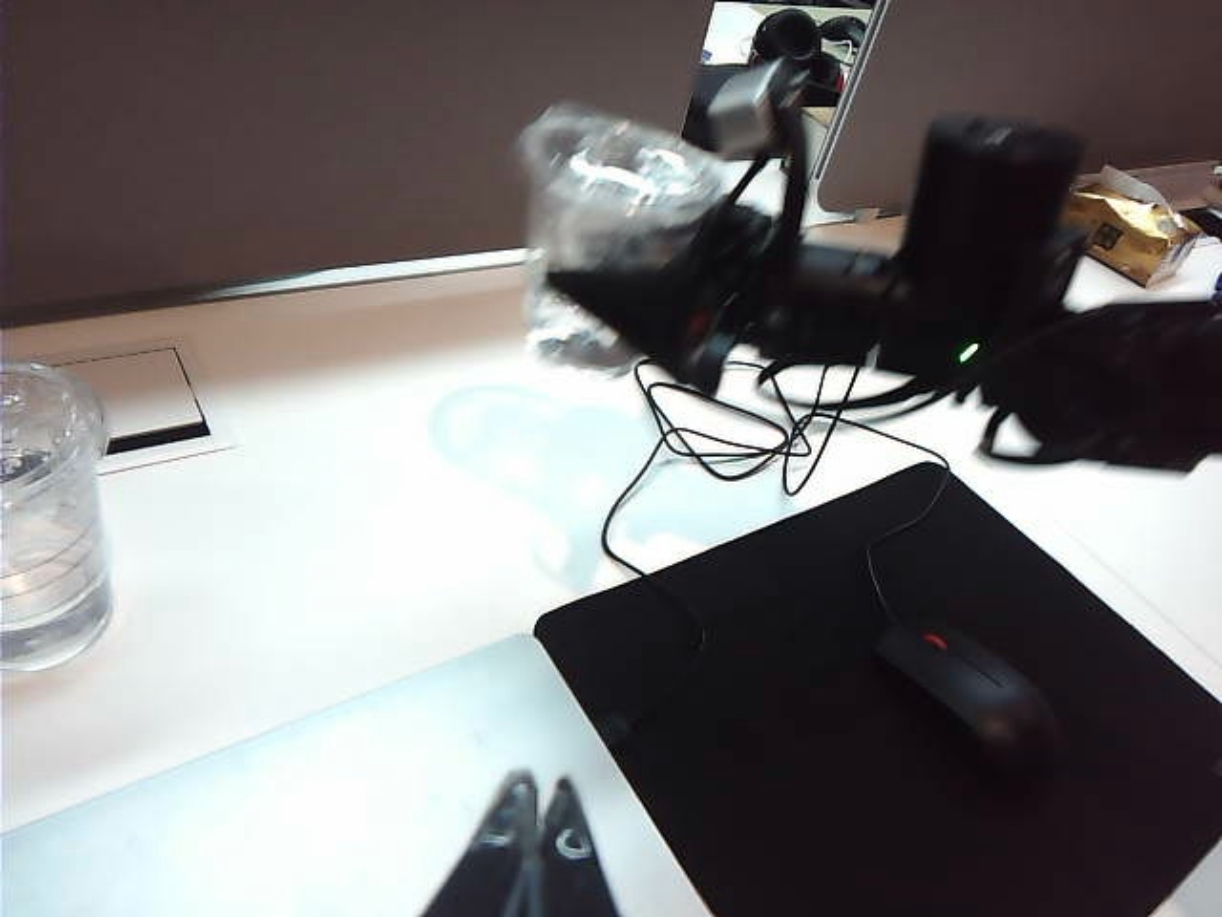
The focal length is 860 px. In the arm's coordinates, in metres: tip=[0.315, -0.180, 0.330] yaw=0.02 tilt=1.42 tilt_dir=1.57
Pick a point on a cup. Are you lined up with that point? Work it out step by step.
Cup: at (608, 218)
Where the gripper would land, going straight down: below the picture
Gap right in the picture: about 0.005 m
Gap up in the picture: about 0.317 m
Picture right, in the arm's axes = (cos(yaw), sin(yaw)) = (cos(0.02), sin(0.02)) = (1.000, 0.020)
Picture up, in the arm's axes = (-sin(yaw), cos(yaw)) = (-0.020, 1.000)
Move = gap right * picture right + gap up * picture up = 0.005 * (1.000, 0.020) + 0.317 * (-0.020, 1.000) = (-0.001, 0.317) m
New position = tip + move = (0.315, -0.180) + (-0.001, 0.317) = (0.314, 0.137) m
Length of the move = sqrt((-0.001)^2 + 0.317^2) = 0.317 m
Lined up (within 0.02 m)? 0.317 >= 0.02, so no
